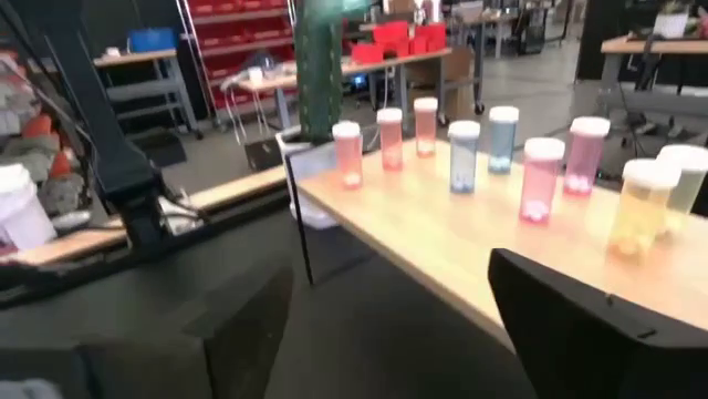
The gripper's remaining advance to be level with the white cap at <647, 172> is 108 mm.
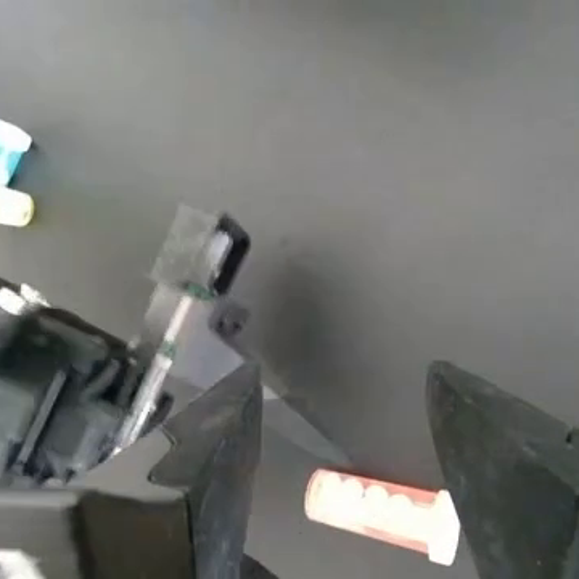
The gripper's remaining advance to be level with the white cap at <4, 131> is 245 mm.
